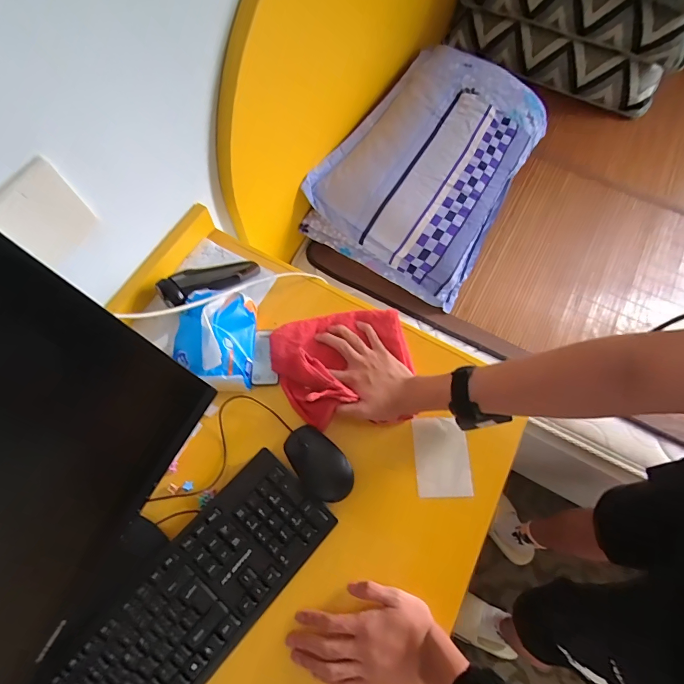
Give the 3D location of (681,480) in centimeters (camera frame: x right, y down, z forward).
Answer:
(52.7, 21.6, 59.1)

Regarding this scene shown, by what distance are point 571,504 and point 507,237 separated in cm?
82.1

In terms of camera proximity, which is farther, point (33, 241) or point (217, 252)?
point (217, 252)

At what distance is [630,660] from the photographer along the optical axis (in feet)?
1.622

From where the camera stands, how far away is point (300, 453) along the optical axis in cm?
49.9

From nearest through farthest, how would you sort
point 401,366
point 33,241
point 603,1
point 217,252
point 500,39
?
point 33,241 → point 401,366 → point 217,252 → point 603,1 → point 500,39

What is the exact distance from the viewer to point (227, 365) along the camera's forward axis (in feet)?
1.658

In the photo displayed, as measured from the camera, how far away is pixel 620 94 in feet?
3.486

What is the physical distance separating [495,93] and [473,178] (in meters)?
0.250

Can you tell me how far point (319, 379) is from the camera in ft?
1.722

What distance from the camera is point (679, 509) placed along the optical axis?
566 mm

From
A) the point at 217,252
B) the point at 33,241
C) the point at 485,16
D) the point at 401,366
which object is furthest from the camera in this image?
the point at 485,16

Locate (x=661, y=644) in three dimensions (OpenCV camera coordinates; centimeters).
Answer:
(40.1, 38.0, 47.9)

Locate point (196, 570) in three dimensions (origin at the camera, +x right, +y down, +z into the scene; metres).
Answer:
(-0.168, 0.264, 0.441)

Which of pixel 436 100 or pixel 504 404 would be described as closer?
pixel 504 404

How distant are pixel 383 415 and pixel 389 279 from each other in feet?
1.680

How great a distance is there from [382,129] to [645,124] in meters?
0.795

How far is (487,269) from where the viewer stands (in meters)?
1.014

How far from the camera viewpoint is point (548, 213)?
1.023 meters

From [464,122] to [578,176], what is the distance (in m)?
0.398

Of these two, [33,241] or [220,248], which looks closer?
[33,241]

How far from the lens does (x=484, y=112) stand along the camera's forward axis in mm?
898

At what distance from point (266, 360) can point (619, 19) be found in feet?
3.908
